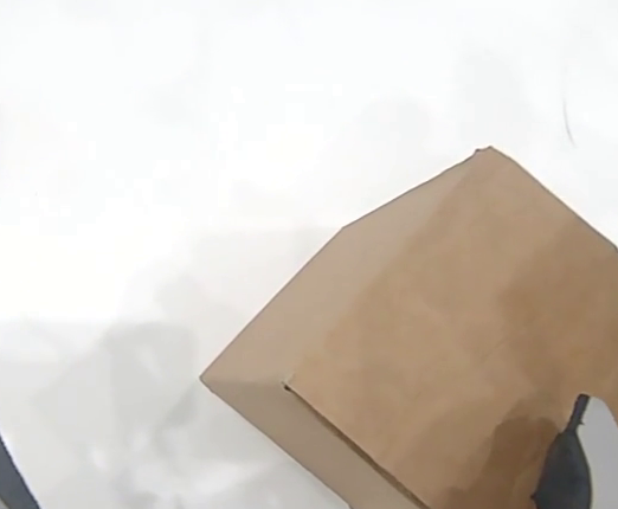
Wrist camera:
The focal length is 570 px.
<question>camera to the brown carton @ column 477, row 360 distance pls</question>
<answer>Approximately 12.5 centimetres</answer>
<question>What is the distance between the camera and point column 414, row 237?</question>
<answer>Approximately 13.4 centimetres</answer>
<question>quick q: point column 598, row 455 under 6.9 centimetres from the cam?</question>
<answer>No</answer>
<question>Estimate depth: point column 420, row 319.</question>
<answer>Approximately 12.4 centimetres</answer>
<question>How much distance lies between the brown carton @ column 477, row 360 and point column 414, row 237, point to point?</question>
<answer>Approximately 3.1 centimetres</answer>
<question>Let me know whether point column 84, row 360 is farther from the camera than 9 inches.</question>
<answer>No</answer>
